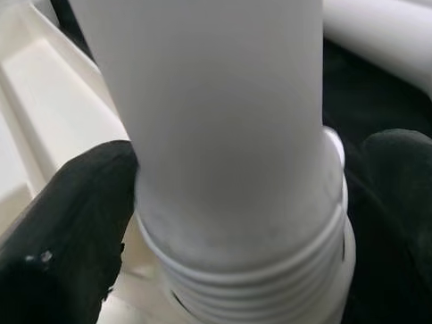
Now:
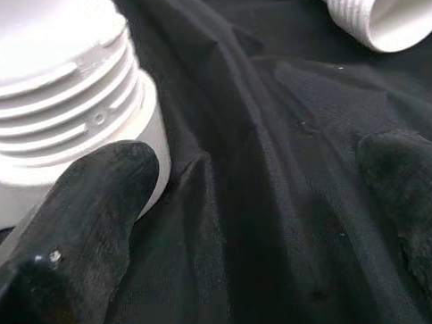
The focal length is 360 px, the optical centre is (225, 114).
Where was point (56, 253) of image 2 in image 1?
on the gripper
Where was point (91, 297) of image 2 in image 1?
on the gripper
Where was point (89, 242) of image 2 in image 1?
on the gripper
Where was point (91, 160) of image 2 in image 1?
on the gripper
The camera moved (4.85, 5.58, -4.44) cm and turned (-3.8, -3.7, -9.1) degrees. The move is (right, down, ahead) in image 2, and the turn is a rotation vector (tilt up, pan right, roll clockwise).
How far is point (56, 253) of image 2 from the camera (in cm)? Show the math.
In image 1: it moves with the camera, so can't triangulate
Depth ≈ 5.6 cm
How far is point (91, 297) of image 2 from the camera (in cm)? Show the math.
In image 1: it moves with the camera, so can't triangulate
Depth ≈ 6.3 cm
